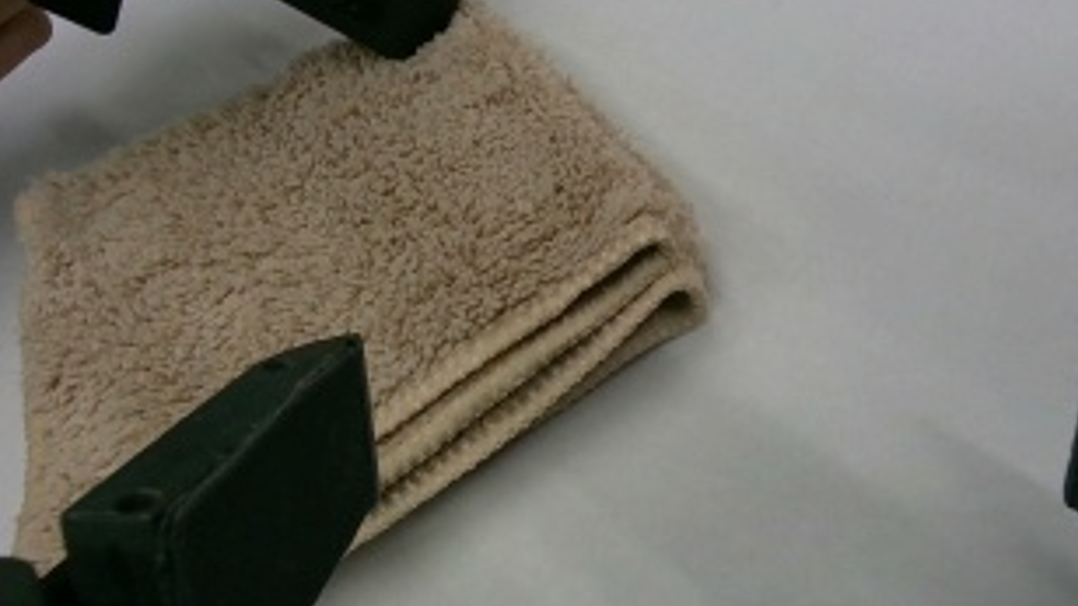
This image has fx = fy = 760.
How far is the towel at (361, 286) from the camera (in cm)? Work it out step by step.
Physical size ≈ 12.9 cm
Edge pixels: (30, 442), (642, 156)
Size in pixels = √((642 - 30)² + (442 - 156)²) = 676 px
Distance from the camera = focal length × physical size / size in pixels = 760 × 12.9 / 676 = 14.5 cm
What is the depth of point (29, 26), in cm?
19.1
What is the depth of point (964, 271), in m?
0.138
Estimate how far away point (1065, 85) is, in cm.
15.5
